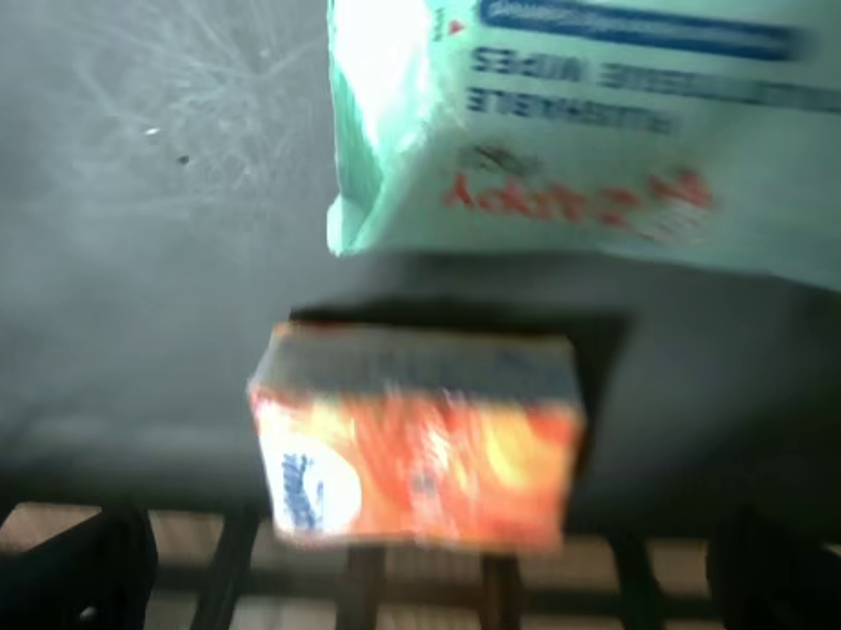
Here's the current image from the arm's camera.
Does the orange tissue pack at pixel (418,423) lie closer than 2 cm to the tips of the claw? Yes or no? No.
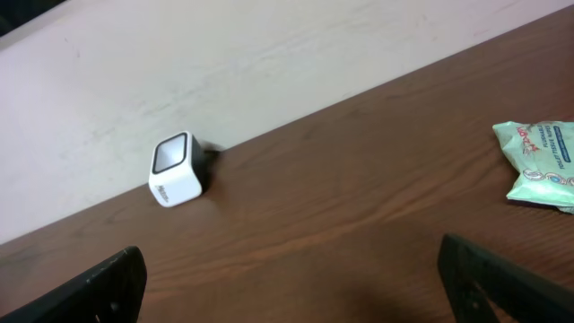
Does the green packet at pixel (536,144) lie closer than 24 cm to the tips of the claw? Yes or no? No.
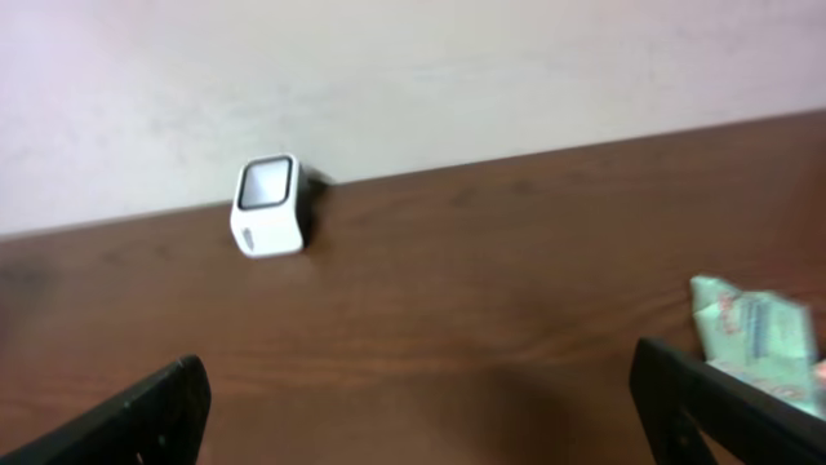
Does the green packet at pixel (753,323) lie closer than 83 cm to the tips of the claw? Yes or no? Yes.
